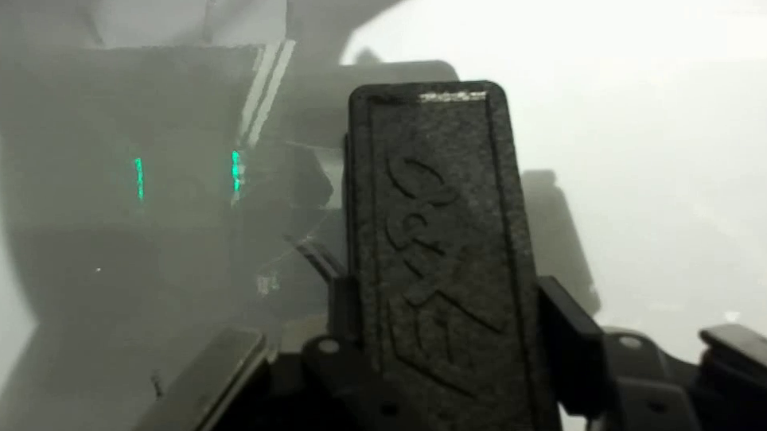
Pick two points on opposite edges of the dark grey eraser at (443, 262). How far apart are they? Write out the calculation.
True size ~ 5.1 cm
Endpoints: (354, 277), (531, 249)
Apparent size = sqrt((531 - 354)**2 + (277 - 249)**2) = 179 px
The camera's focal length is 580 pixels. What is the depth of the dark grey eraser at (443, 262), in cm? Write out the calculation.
Distance = focal length * true size / apparent size = 580 * 5.1 / 179 = 16.5 cm
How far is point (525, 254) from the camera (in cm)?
16.6
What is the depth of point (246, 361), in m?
0.114
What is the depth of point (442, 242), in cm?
16.5
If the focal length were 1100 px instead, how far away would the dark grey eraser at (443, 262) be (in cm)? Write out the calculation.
Distance = focal length * true size / apparent size = 1100 * 5.1 / 179 = 31.3 cm
